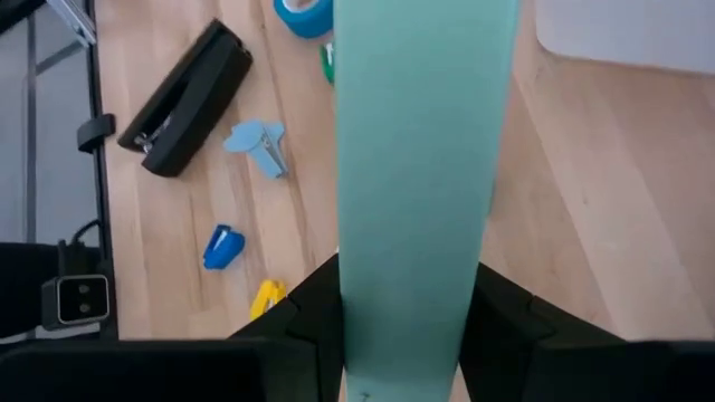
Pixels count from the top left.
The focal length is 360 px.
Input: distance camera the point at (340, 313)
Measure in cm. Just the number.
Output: 7.8
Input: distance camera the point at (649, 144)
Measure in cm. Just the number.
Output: 22.5
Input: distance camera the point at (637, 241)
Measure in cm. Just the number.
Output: 22.0
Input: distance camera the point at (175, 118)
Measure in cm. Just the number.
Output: 33.2
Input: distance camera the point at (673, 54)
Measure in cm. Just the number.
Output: 22.4
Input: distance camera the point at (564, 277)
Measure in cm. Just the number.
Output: 23.1
